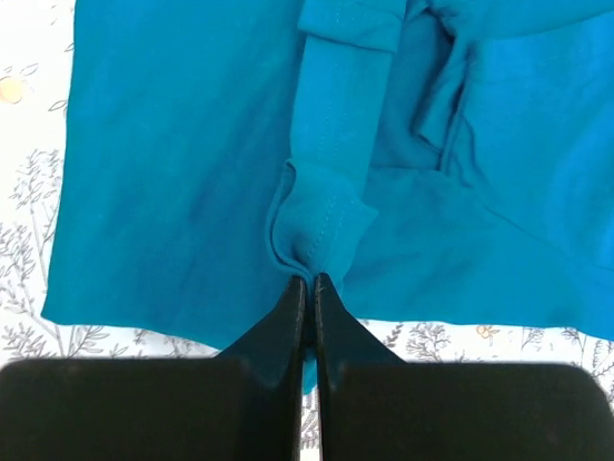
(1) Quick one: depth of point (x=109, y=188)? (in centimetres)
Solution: 20.7 centimetres.
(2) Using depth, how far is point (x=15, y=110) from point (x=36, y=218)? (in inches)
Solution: 2.0 inches.
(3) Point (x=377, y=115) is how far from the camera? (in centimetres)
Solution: 19.4 centimetres.
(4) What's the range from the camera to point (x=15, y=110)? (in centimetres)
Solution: 20.7 centimetres.
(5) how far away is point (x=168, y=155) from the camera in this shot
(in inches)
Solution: 8.2 inches.
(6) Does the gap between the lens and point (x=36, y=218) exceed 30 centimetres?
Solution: No.
